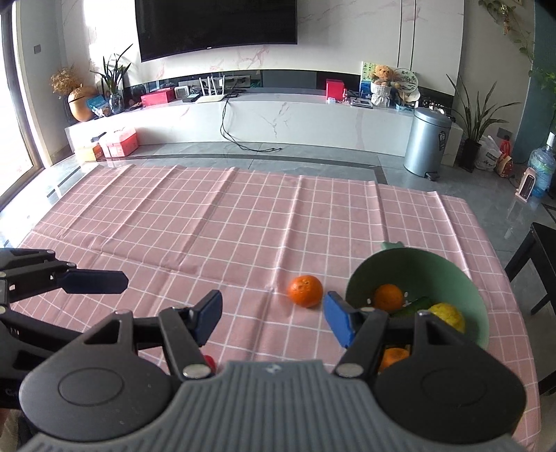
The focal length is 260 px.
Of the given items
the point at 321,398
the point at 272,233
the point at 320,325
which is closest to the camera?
the point at 321,398

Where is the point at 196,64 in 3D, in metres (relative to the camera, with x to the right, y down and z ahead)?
(-0.597, -1.303, 1.635)

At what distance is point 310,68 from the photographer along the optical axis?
156.2cm

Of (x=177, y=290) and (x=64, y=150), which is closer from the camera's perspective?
(x=177, y=290)

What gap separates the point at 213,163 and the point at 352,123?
36.89 inches

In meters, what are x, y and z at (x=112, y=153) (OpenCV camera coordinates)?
(-1.326, -0.664, 1.763)

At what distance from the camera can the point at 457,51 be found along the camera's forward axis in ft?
3.838

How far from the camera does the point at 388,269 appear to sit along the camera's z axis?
1.098ft

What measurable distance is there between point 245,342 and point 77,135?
2.699 meters

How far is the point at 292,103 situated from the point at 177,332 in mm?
1712

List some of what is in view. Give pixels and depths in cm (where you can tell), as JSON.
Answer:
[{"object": "yellow fruit", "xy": [448, 315]}, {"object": "green fruit", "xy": [415, 305], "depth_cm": 30.7}, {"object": "white TV bench", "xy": [278, 118], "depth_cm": 162.1}, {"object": "grey bin", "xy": [427, 143], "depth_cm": 128.1}, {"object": "bowl", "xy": [462, 278], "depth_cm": 28.4}, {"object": "tablecloth", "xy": [209, 223], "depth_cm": 49.7}]

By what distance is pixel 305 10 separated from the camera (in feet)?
4.125

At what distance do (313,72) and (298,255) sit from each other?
1.701 m

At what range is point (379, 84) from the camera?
4.717 feet

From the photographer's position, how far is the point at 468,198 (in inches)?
50.67

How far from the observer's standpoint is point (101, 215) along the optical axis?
53.4cm

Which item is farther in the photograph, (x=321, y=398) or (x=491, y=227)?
(x=491, y=227)

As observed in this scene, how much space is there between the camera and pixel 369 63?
4.708ft
